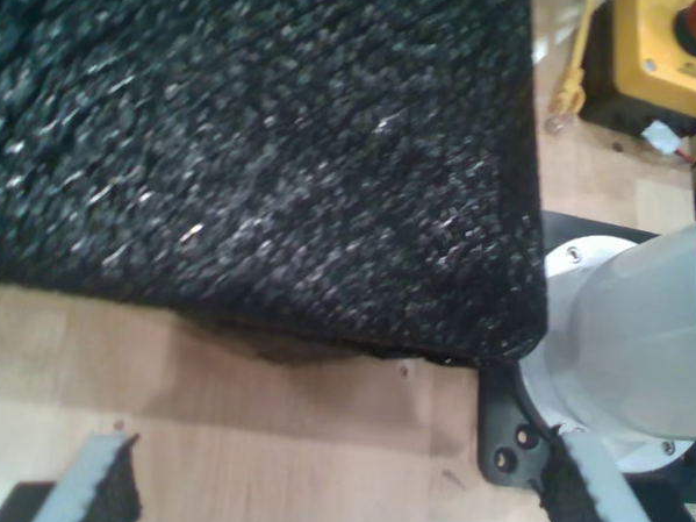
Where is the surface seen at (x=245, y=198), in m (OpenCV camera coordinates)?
(-0.034, -0.021, 0.238)

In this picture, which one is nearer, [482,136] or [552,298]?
[482,136]

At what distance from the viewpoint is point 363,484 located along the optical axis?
12.77 inches

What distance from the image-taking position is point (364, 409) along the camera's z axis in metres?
0.333

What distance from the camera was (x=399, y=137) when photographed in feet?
0.869

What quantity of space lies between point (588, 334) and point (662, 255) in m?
0.052

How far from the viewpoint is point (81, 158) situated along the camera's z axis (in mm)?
225

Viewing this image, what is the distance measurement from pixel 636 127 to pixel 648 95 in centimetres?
3.4

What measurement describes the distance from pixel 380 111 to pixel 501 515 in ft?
0.667

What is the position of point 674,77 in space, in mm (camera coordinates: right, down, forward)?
(173, -97, 376)

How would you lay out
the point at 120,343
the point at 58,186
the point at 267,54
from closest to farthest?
the point at 58,186, the point at 267,54, the point at 120,343

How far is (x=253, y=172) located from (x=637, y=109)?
26.0 centimetres

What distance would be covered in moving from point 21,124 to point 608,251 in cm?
28.9

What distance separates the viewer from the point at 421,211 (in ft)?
0.847

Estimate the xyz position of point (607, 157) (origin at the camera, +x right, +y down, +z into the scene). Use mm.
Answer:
(153, -61, 419)

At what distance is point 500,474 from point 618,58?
0.759 ft

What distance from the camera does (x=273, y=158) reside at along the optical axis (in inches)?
9.64

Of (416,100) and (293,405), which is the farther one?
(293,405)

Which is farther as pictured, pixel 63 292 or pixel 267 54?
pixel 267 54

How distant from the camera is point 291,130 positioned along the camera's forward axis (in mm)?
250

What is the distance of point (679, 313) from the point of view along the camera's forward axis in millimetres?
272

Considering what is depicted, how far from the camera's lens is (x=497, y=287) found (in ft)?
0.861

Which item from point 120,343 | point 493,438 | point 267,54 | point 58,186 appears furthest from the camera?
point 493,438
